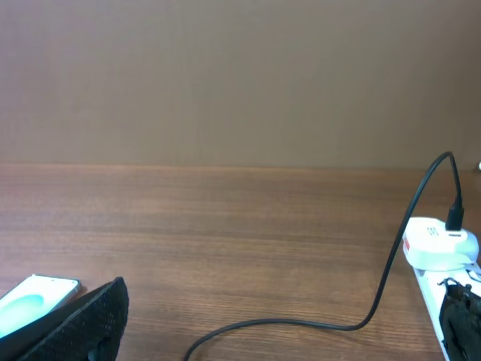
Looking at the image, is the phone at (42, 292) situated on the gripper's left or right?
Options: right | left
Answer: left
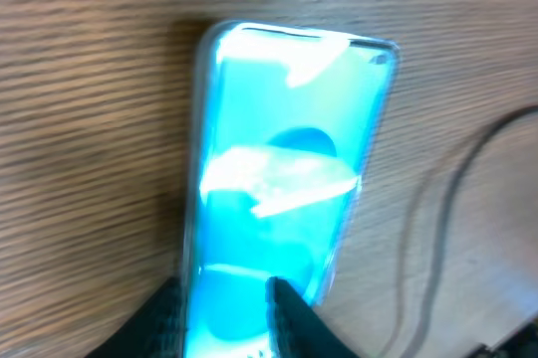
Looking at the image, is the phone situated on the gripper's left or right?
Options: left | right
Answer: right
